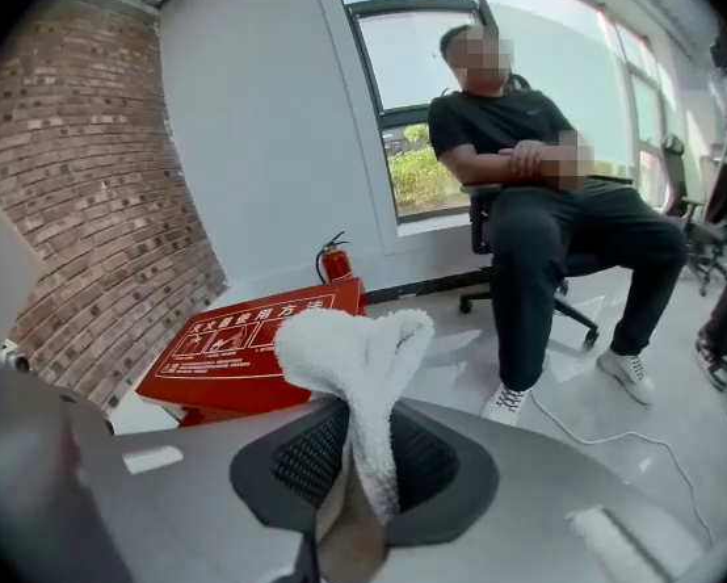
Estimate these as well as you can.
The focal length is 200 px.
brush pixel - Brush not found.
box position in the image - <246, 345>
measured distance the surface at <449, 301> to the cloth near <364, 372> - 111 cm.
